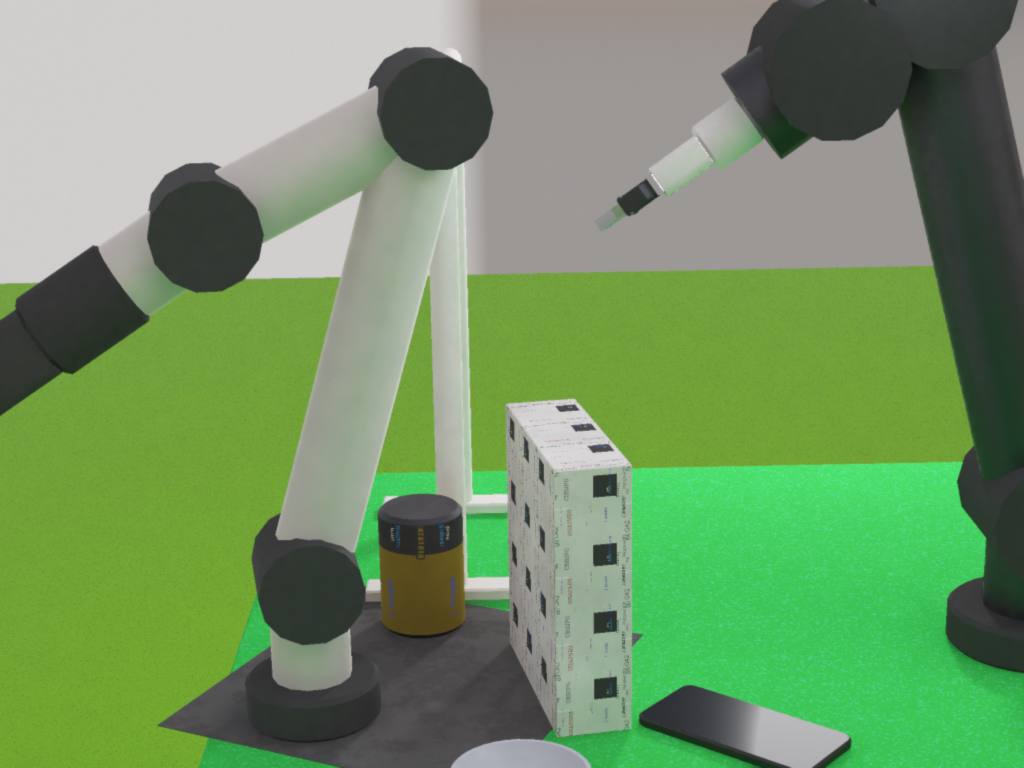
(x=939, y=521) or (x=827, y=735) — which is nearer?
(x=827, y=735)

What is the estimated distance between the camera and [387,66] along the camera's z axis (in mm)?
1281

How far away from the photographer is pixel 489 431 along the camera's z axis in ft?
13.86

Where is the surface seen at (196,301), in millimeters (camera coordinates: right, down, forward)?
(-1002, -262, 5591)

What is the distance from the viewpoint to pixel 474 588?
1.60 meters

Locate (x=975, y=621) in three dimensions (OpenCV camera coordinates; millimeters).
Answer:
(385, 197, 1462)

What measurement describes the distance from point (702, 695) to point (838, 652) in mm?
157

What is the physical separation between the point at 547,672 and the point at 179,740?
4.924ft

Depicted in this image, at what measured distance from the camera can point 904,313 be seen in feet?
17.32

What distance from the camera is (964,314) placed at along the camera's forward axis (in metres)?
1.40

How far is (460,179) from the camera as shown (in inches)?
68.26

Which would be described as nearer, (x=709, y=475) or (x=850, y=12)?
(x=850, y=12)

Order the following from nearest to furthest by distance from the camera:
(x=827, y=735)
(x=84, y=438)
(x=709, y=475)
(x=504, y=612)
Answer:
1. (x=827, y=735)
2. (x=504, y=612)
3. (x=709, y=475)
4. (x=84, y=438)

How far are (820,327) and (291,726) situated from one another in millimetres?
3962

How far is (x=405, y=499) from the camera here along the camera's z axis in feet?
5.08

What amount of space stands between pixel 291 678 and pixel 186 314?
4176mm

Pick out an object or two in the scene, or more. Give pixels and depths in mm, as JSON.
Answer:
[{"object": "phone", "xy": [744, 730], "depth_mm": 1340}]

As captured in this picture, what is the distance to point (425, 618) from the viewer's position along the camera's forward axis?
1521mm
